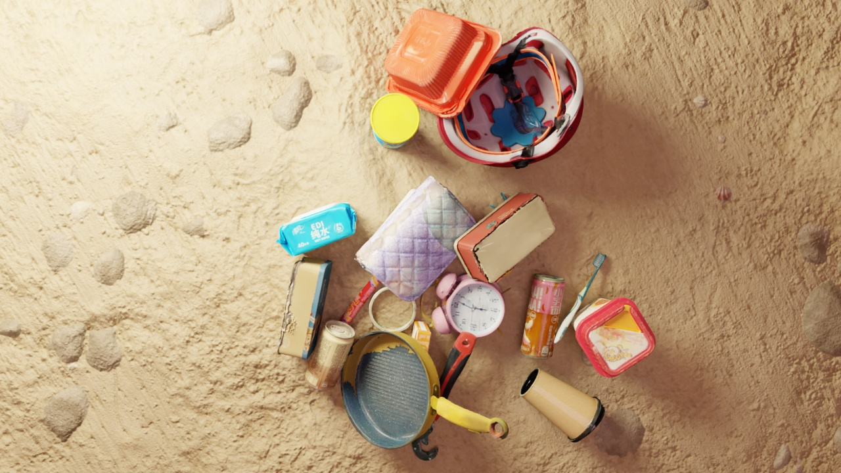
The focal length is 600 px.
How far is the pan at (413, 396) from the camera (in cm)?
97.4
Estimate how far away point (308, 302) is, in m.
1.01
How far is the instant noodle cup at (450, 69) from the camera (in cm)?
97.5
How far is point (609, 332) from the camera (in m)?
1.01
